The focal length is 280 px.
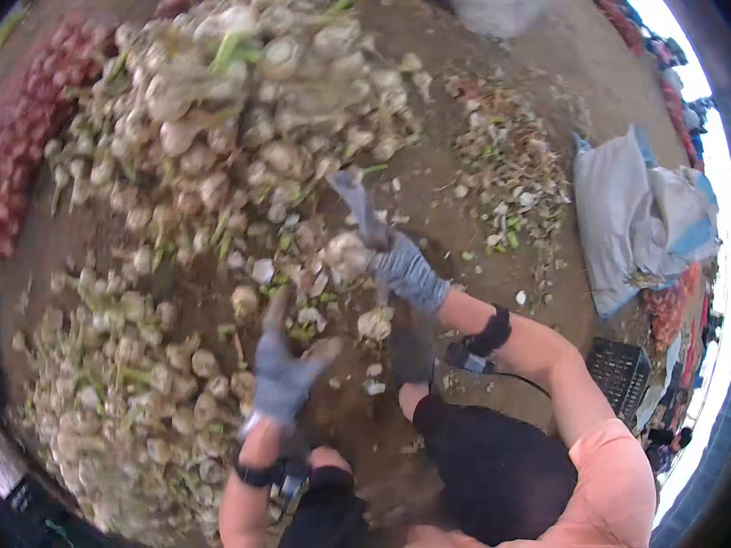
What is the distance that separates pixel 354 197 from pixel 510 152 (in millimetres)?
430

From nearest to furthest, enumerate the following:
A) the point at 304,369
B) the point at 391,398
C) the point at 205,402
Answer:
the point at 304,369, the point at 205,402, the point at 391,398

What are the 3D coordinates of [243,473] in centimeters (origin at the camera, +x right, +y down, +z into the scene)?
(-14.0, 23.9, 24.7)

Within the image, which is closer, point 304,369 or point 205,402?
point 304,369

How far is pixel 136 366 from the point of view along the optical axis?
34.1 centimetres

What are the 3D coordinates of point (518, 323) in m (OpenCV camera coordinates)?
(0.194, 0.061, 0.312)

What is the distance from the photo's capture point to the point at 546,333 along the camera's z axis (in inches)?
11.85

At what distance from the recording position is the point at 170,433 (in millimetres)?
362

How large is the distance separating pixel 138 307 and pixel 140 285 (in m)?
0.097

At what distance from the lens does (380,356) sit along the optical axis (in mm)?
534

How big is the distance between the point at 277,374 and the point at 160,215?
0.356 m

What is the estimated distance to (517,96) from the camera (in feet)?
1.754

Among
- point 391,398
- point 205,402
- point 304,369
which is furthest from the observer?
point 391,398

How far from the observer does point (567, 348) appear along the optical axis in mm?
292

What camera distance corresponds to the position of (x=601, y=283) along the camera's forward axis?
0.635 m

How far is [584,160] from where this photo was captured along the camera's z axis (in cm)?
61.3

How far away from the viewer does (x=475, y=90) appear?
0.511 meters

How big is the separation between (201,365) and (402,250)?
0.392 m

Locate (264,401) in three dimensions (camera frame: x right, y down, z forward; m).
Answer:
(-0.109, 0.140, 0.271)

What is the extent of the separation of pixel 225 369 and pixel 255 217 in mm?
285

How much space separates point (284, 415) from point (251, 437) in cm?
5.0

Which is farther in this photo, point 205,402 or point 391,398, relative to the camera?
point 391,398
